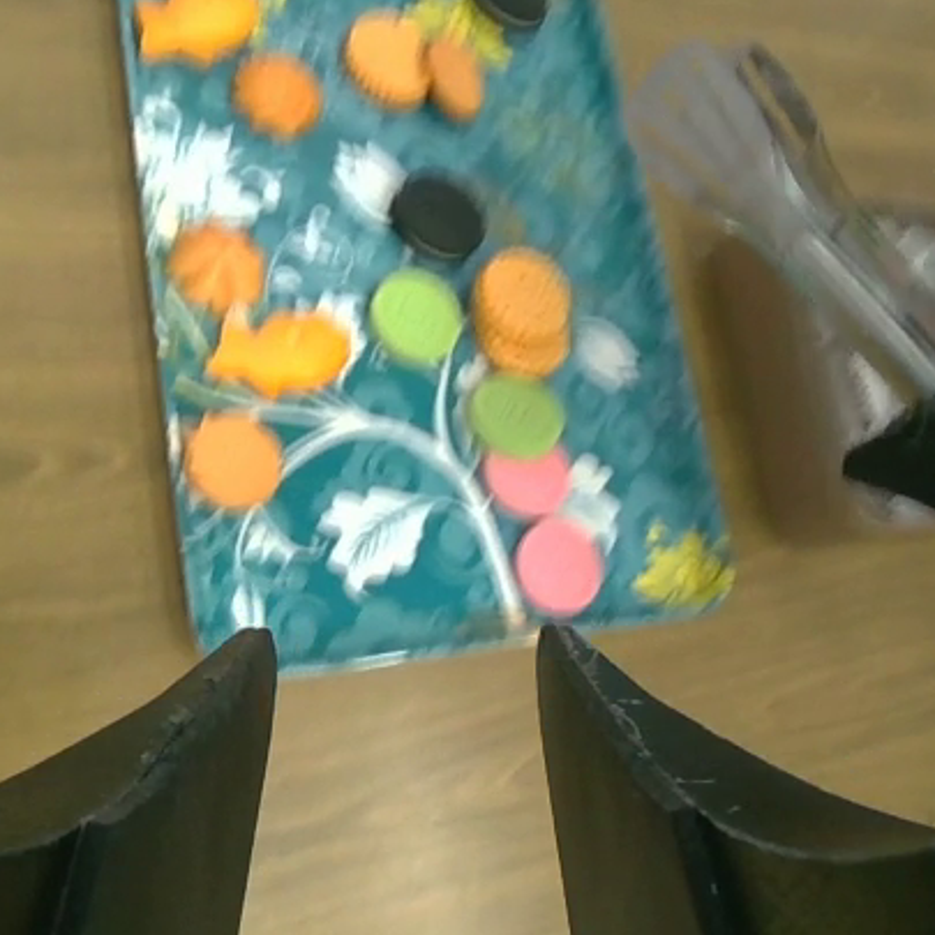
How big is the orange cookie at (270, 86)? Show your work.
Physical size ≈ 4.0 cm
Endpoints: (245, 61), (310, 127)
Size in the image = √((310 − 245)² + (127 − 61)²) = 93 px
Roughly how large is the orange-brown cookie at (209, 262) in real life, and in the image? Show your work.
Physical size ≈ 4.1 cm
Endpoints: (173, 244), (262, 289)
Size in the image = √((262 − 173)² + (289 − 244)²) = 100 px
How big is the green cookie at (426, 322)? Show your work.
Physical size ≈ 4.4 cm
Endpoints: (373, 295), (457, 338)
Size in the image = √((457 − 373)² + (338 − 295)²) = 94 px
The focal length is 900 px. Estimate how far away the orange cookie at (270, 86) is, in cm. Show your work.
Depth = focal length × physical size / size in the image = 900 × 4.0 / 93 = 38.7 cm
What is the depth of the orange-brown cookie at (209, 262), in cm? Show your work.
Depth = focal length × physical size / size in the image = 900 × 4.1 / 100 = 36.9 cm
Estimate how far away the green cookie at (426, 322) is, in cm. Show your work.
Depth = focal length × physical size / size in the image = 900 × 4.4 / 94 = 42.1 cm
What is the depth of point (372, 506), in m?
0.392
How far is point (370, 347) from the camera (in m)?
0.409
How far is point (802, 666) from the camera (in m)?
0.471
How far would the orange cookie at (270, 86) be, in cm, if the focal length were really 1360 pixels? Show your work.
Depth = focal length × physical size / size in the image = 1360 × 4.0 / 93 = 58.5 cm
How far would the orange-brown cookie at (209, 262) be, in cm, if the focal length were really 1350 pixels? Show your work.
Depth = focal length × physical size / size in the image = 1350 × 4.1 / 100 = 55.3 cm
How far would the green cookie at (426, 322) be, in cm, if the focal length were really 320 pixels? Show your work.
Depth = focal length × physical size / size in the image = 320 × 4.4 / 94 = 15.0 cm
